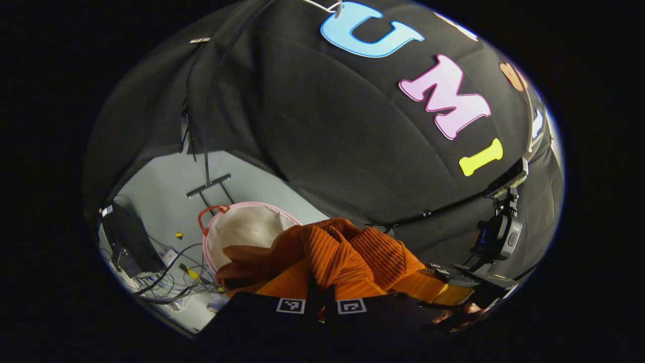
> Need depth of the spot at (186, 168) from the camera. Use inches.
~31.6in
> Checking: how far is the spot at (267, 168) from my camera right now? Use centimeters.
~102.9cm
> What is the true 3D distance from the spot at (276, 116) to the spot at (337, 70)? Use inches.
~15.1in
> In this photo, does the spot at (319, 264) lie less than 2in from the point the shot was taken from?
no
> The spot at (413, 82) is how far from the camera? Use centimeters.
~40.0cm
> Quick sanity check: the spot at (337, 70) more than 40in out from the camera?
no
